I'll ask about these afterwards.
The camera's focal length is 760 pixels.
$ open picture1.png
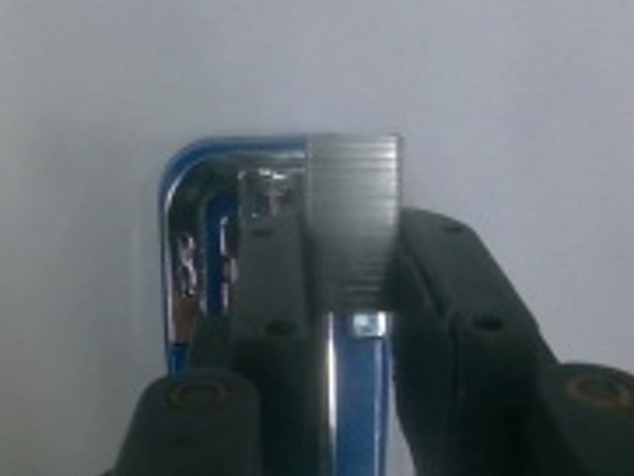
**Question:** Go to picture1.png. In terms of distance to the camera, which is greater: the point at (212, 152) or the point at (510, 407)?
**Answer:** the point at (212, 152)

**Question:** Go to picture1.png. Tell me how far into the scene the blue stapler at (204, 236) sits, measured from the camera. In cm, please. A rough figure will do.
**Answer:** 18 cm

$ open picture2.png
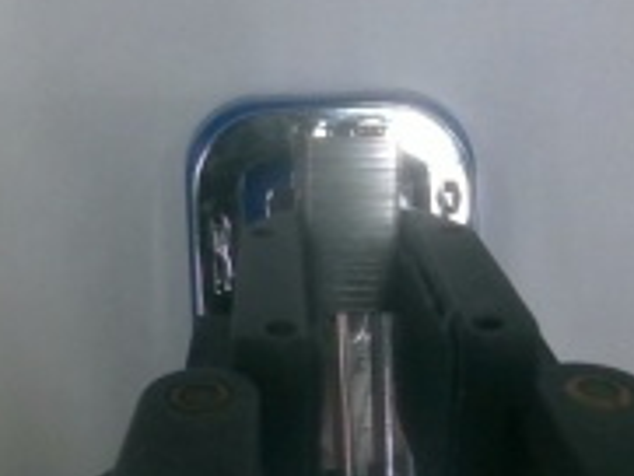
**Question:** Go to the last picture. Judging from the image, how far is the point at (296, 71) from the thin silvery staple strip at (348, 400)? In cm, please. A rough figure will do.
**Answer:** 7 cm

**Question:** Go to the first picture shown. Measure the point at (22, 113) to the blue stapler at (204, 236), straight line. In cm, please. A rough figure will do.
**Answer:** 6 cm

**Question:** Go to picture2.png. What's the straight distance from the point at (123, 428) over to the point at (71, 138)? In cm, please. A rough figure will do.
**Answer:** 6 cm

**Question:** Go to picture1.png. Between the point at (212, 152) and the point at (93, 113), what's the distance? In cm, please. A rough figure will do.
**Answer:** 4 cm

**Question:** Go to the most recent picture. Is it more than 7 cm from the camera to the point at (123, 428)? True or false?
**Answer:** true

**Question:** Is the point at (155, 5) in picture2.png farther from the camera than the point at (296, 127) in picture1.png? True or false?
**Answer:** false

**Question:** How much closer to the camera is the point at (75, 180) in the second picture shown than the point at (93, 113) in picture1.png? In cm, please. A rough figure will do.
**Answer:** 4 cm

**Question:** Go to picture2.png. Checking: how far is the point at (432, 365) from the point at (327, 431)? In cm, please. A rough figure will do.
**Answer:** 3 cm

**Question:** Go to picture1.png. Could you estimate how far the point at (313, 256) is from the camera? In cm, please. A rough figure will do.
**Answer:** 11 cm

